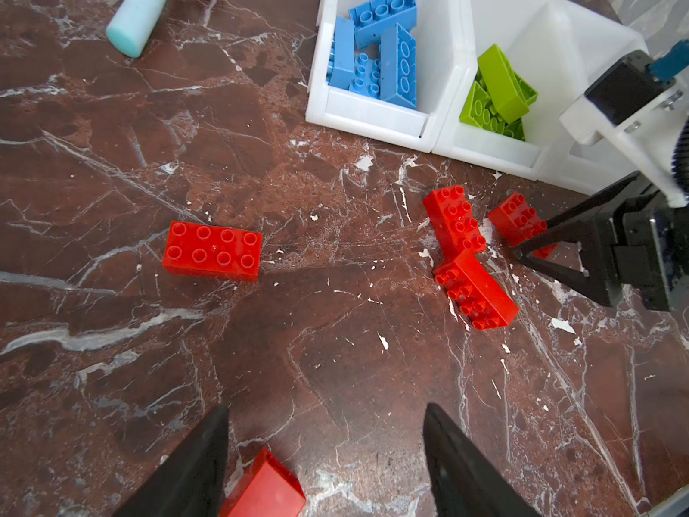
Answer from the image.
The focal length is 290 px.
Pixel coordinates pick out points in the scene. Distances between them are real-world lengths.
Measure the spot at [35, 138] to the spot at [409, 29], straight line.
34.2 centimeters

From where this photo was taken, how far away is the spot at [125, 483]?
16.4 centimeters

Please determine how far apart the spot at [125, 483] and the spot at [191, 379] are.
6.1 centimeters

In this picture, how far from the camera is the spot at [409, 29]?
30.1 centimeters

